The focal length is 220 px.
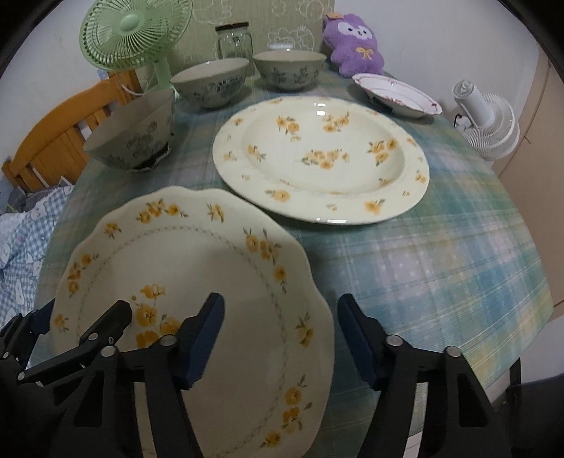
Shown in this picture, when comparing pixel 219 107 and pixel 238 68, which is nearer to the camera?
pixel 238 68

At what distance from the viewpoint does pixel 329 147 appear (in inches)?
8.33

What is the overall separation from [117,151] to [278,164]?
164 millimetres

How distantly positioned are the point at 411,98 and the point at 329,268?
41.5 cm

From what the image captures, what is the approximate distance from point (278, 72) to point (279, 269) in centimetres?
30.7

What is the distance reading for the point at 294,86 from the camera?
0.959 feet

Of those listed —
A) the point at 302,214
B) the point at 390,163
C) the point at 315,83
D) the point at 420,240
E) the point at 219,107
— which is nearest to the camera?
the point at 302,214

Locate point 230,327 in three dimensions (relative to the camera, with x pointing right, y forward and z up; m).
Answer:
(-0.030, 0.122, -0.052)

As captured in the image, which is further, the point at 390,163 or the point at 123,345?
the point at 390,163

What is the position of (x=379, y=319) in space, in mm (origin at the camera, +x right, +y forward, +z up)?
(67, 131, -53)

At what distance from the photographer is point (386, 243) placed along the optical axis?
160 mm

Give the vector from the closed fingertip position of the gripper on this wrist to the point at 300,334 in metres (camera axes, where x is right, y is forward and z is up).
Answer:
(0.009, -0.025, -0.011)

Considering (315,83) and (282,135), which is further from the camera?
(315,83)

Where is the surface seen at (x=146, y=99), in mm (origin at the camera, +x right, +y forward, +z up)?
(-176, 200, 186)

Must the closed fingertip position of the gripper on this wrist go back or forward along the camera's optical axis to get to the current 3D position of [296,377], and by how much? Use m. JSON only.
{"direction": "back", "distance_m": 0.035}

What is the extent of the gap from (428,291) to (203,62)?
26.60 inches

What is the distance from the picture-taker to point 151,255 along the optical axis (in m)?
0.145

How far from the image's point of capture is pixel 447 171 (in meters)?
0.207

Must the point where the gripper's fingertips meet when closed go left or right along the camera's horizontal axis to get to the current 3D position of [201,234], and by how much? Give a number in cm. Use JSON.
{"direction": "left", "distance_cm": 5.7}

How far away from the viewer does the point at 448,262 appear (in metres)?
0.148

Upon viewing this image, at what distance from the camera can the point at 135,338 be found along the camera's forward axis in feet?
0.388

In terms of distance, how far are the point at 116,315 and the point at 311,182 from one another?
18.4 cm

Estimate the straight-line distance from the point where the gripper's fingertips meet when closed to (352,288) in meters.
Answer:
0.051

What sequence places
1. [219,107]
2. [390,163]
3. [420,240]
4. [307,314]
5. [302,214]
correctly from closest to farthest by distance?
[307,314]
[302,214]
[420,240]
[390,163]
[219,107]

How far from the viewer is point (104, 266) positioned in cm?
13.6

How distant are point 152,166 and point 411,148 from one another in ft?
0.947

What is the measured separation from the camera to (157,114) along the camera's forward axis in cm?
16.0
